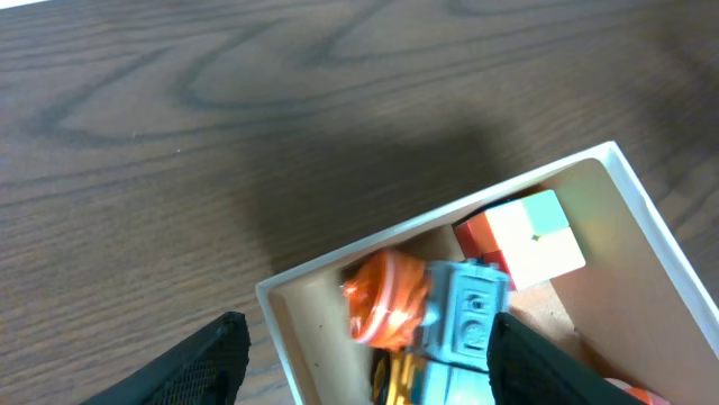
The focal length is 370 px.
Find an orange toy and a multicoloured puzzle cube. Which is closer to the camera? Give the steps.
Orange toy: at (385, 293), depth ≈ 18.5 cm
Multicoloured puzzle cube: at (518, 235), depth ≈ 21.4 cm
Depths: 18.5 < 21.4
Answer: orange toy
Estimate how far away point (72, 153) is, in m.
0.241
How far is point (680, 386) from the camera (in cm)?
19.0
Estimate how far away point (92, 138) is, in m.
0.246
